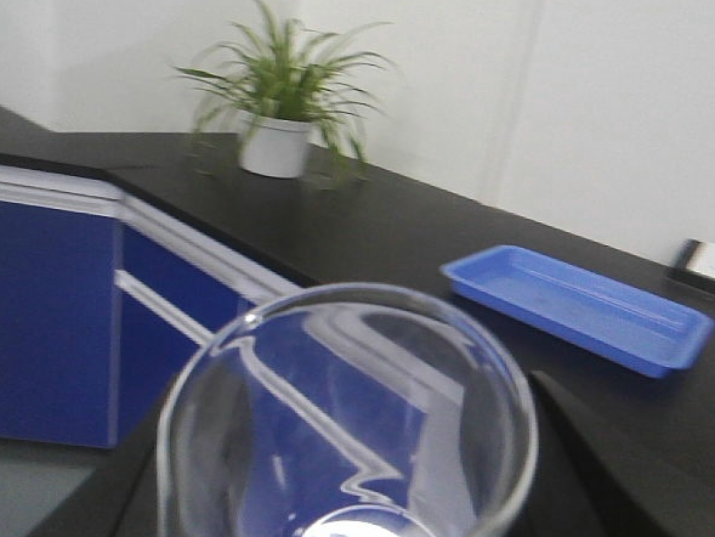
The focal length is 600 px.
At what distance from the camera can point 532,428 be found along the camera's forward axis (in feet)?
0.320

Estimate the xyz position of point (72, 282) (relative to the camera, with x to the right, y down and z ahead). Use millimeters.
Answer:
(-597, 29, 1262)

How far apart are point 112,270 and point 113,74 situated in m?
0.503

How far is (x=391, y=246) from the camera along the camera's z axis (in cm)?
104.9

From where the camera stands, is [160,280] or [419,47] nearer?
[160,280]

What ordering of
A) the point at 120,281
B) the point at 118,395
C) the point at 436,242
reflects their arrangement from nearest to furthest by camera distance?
the point at 436,242 → the point at 120,281 → the point at 118,395

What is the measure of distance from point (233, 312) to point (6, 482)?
31.02 inches

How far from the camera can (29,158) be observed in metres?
1.162

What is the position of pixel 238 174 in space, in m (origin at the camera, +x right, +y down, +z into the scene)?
(-0.263, -0.208, 1.320)

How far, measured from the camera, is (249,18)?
166.0 centimetres

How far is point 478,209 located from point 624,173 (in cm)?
31.6

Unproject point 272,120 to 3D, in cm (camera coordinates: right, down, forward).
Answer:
(-18.2, -31.7, 128.2)

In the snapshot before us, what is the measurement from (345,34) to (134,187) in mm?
874

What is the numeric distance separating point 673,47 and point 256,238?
901 mm

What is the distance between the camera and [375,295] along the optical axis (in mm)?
120

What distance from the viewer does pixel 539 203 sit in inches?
55.65

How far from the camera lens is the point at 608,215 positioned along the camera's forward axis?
1315 millimetres

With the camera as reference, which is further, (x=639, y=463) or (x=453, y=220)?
(x=453, y=220)

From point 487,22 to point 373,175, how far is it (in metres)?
0.456

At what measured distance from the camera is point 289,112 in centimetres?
130.8

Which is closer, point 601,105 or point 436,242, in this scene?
point 436,242

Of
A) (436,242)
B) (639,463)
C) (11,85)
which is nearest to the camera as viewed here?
(639,463)

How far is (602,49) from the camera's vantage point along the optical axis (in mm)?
1268
